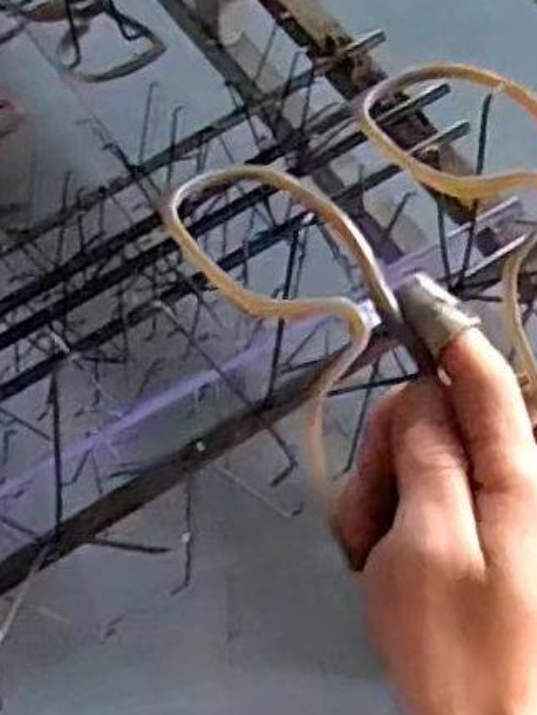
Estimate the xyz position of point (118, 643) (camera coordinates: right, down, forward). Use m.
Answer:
(-0.119, 0.226, 0.760)

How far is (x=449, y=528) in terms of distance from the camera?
0.924 feet

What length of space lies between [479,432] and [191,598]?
51.3 cm

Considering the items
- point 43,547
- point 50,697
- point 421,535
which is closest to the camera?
point 421,535

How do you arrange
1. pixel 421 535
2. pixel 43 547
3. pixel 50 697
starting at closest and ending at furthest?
pixel 421 535, pixel 43 547, pixel 50 697

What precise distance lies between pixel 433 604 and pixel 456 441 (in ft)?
0.166

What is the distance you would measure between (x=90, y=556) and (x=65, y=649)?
75 mm

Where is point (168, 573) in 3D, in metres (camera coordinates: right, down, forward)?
(-0.080, 0.171, 0.766)

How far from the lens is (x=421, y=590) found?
0.912 feet

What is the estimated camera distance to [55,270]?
2.142 ft

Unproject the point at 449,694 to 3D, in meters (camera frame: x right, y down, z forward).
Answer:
(0.052, 0.097, 0.284)

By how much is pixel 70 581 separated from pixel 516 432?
543 millimetres

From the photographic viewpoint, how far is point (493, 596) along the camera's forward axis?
0.911 ft

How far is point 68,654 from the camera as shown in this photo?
754 mm

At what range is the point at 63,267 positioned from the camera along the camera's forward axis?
0.655 meters

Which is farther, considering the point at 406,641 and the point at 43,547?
the point at 43,547

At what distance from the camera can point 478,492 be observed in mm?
291

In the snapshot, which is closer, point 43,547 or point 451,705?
point 451,705

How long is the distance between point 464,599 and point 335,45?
1.853ft

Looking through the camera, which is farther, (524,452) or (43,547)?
(43,547)

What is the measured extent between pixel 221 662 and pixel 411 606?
0.512 m

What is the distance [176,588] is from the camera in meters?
0.766

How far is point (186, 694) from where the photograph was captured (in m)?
0.756
